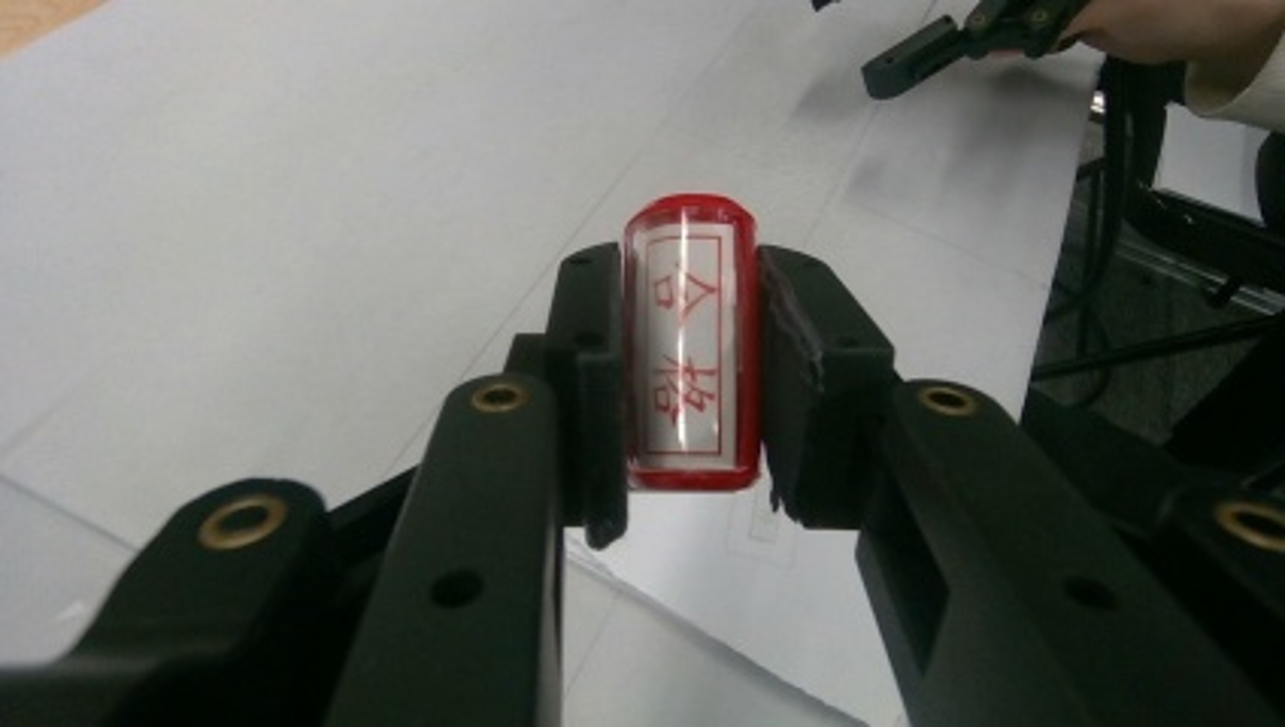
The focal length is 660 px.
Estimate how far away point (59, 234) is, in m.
0.271
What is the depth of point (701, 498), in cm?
23.0
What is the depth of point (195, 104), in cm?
31.5
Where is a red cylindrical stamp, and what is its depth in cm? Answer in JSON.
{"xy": [689, 234], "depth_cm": 10.3}
